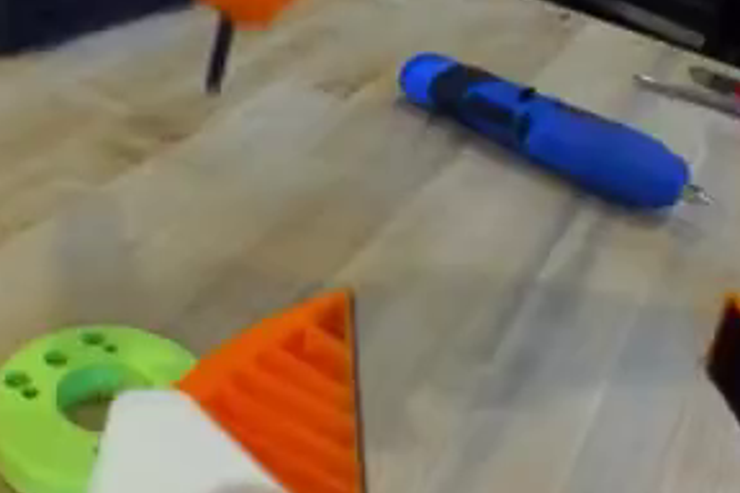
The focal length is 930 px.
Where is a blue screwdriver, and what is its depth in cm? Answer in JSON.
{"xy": [612, 160], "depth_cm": 59.1}
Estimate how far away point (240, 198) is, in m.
0.531
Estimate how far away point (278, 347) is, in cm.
14.3
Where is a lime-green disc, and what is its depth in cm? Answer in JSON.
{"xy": [93, 360], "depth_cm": 37.3}
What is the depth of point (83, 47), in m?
0.649
